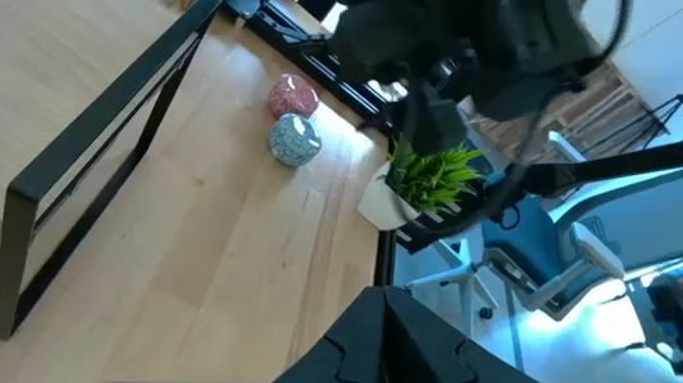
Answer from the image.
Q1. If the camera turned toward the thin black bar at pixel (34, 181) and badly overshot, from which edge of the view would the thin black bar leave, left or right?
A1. right

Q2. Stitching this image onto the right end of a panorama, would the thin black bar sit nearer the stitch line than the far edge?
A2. yes

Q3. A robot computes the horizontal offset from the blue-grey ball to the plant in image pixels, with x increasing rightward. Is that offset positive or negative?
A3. positive

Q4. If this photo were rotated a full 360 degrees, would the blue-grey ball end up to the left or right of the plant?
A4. left

